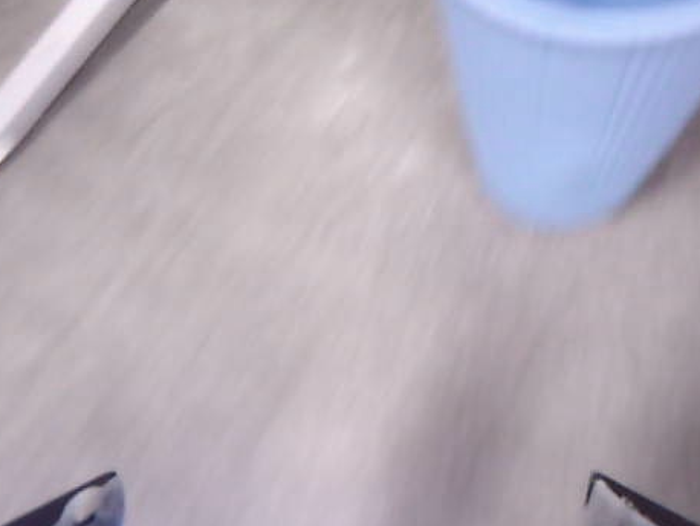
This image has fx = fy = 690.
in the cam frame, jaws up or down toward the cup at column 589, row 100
up
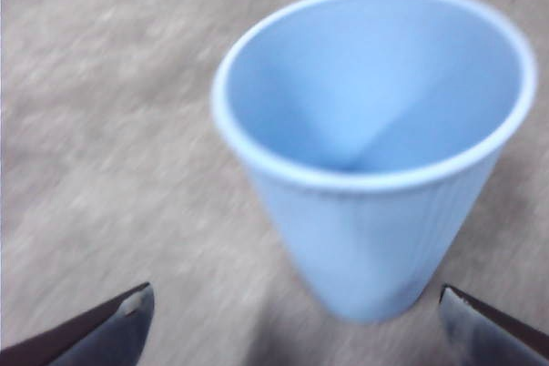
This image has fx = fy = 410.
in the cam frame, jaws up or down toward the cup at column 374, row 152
up
